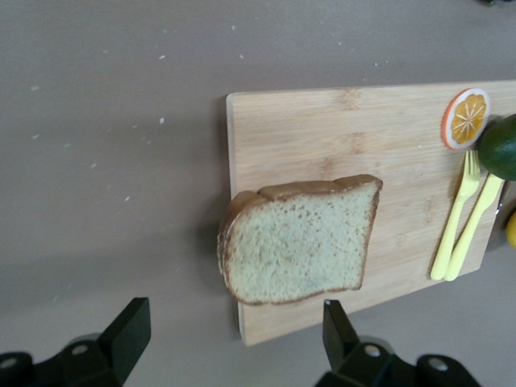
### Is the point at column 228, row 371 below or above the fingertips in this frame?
Below.

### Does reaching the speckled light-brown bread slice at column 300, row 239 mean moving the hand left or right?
Right.

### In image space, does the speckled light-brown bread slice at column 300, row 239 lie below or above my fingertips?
Above.

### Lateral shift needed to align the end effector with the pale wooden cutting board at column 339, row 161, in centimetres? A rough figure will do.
Right by 8 cm.

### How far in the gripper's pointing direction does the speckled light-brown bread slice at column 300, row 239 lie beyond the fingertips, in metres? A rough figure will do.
0.10 m.

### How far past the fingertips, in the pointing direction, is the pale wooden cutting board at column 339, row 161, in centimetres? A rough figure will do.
11 cm.

